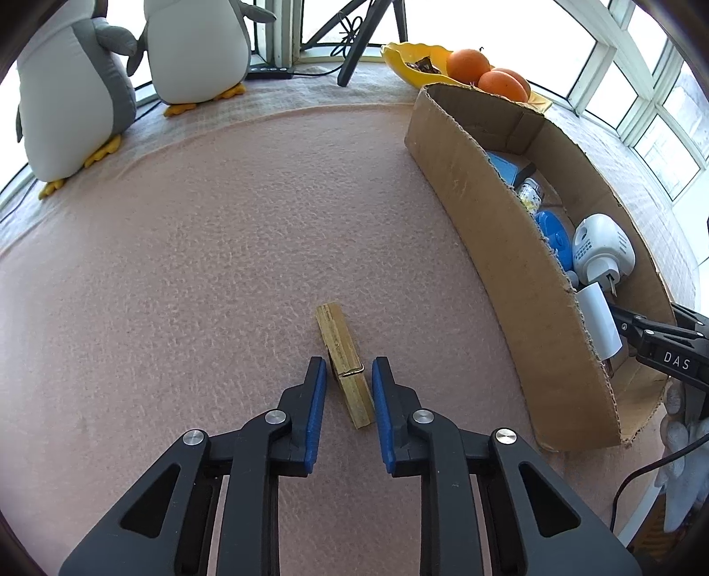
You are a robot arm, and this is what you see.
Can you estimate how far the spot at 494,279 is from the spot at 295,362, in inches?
Roughly 4.6 in
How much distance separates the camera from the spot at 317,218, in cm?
Roughly 16.4 cm
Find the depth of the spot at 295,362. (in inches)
Roughly 5.0 in
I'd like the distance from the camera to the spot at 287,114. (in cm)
Roughly 21.8 cm
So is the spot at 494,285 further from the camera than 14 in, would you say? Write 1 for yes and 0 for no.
0
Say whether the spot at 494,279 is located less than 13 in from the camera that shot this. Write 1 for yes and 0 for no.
1
